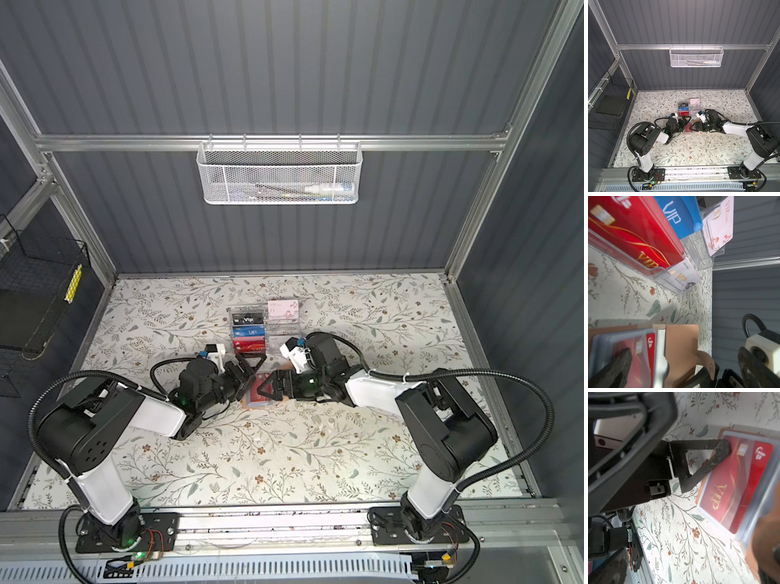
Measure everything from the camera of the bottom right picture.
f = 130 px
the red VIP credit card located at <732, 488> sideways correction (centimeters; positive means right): +4.3
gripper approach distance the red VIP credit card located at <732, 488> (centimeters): 5.9
